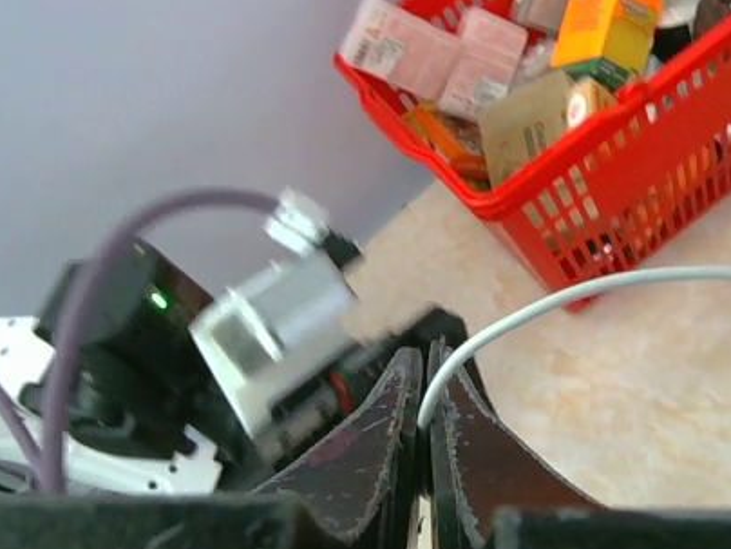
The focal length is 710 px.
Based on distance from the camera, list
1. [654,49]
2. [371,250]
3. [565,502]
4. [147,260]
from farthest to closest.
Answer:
[371,250] > [654,49] > [147,260] > [565,502]

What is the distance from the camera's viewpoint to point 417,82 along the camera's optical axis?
728mm

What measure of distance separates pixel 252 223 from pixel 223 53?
0.21 meters

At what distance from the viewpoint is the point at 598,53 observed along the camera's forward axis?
2.215 ft

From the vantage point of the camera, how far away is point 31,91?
2.265 feet

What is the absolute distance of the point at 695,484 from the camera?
22.08 inches

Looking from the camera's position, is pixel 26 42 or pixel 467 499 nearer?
pixel 467 499

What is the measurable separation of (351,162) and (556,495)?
0.84 meters

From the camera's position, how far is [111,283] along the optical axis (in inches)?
12.38

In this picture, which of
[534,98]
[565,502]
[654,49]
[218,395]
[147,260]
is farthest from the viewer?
[654,49]

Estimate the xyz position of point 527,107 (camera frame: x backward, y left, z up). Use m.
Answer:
(-0.657, -0.154, 0.158)

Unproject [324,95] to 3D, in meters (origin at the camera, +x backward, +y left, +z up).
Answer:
(-0.836, 0.046, 0.209)

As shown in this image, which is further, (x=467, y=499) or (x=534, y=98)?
(x=534, y=98)

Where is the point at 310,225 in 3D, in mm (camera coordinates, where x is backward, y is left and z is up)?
(-267, 20, 18)

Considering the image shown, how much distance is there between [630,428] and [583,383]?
0.06 m

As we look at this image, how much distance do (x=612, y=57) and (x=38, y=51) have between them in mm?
543

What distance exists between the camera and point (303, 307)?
254 mm

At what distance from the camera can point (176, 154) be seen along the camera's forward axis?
2.592 ft

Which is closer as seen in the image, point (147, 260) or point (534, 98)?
point (147, 260)

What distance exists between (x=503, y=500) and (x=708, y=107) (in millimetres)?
589

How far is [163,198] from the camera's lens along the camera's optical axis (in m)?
0.80

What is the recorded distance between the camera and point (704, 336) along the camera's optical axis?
2.052 ft

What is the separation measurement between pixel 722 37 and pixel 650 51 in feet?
0.73
